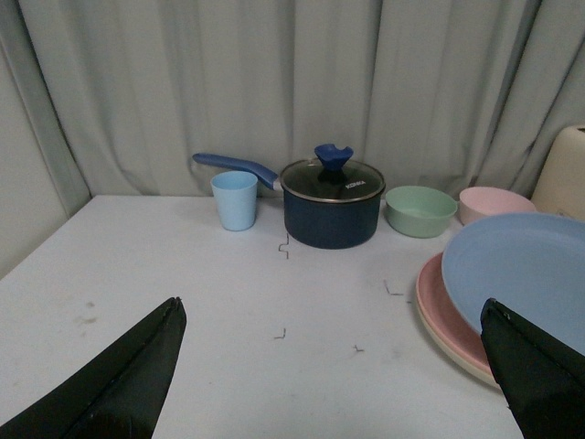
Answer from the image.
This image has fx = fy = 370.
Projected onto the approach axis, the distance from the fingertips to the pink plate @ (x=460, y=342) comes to 19.9 cm.
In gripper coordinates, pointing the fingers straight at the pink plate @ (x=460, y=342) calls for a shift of 17.4 cm to the right and 23.8 cm down.
